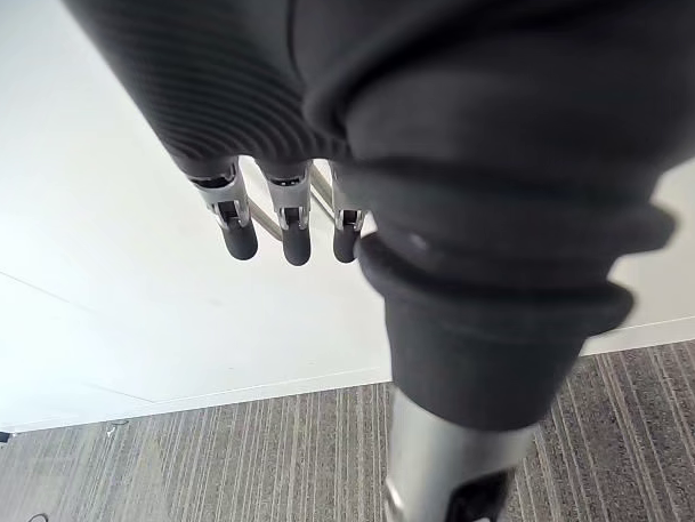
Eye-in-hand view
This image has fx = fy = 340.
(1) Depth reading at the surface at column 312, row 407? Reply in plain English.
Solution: Roughly 642 millimetres from the viewpoint.
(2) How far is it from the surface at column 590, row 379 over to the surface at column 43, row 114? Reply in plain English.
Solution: Roughly 725 millimetres.
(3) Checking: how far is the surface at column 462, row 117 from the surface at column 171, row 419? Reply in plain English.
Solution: 932 millimetres or so.
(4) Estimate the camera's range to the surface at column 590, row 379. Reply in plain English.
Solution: 530 millimetres, roughly.
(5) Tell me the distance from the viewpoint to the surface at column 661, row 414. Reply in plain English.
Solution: About 465 millimetres from the camera.
